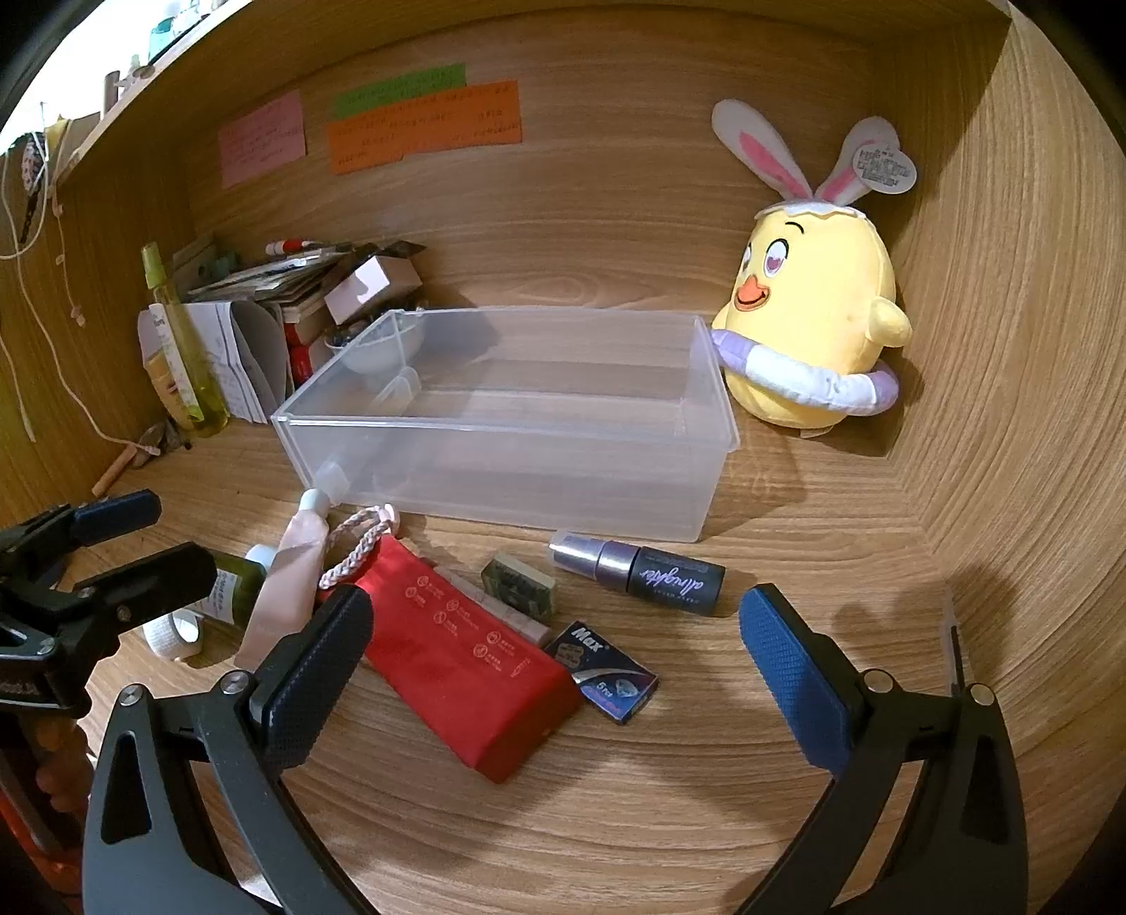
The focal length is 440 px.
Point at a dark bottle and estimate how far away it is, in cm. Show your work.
Location: (659, 576)
Edge pixels: (628, 592), (640, 546)
Apparent size = √((640 − 628)² + (592 − 546)²) = 48 px
True size ≈ 2.3 cm
Distance from the camera = focal length × true size ÷ apparent size = 440 × 2.3 ÷ 48 = 21.1 cm
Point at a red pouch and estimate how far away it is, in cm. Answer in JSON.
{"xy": [486, 690], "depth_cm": 15.2}
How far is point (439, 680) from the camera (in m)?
0.156
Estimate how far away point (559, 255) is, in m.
0.377
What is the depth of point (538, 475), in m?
0.218
